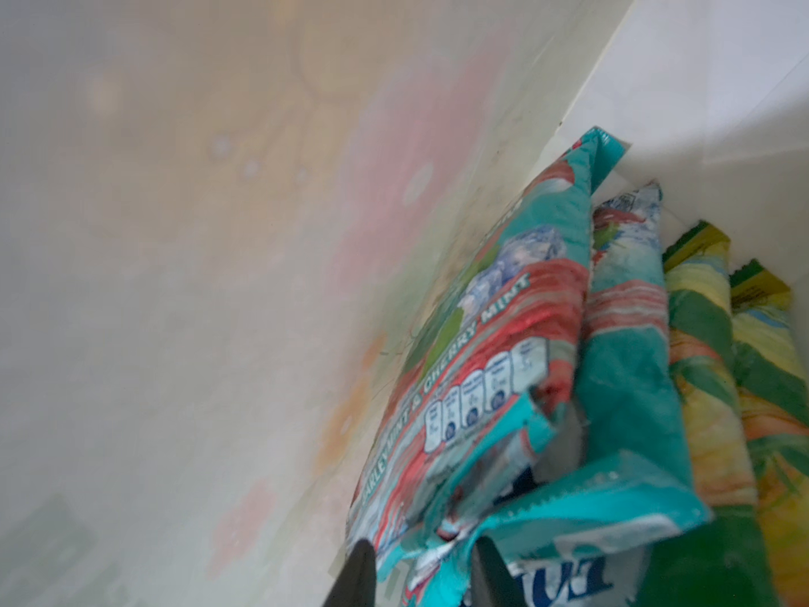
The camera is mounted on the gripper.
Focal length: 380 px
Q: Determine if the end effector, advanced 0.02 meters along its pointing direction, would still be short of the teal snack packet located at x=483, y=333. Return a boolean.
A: true
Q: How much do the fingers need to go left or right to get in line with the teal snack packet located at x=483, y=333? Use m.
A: 0.016 meters right
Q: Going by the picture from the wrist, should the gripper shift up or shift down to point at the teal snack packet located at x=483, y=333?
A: up
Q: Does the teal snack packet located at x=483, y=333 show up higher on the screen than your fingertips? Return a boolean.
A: true
